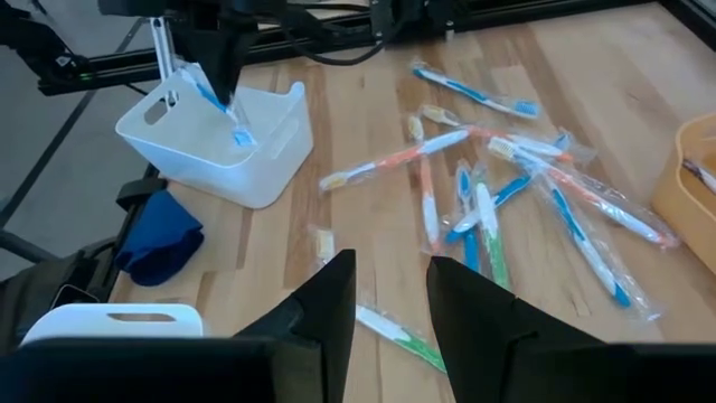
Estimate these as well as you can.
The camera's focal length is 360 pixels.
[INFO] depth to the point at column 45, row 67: 0.596 m
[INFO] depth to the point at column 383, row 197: 0.396 m
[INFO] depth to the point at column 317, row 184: 0.422 m
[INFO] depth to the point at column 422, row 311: 0.316 m
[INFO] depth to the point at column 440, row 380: 0.282 m
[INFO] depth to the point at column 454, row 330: 0.083 m
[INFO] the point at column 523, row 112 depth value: 0.435 m
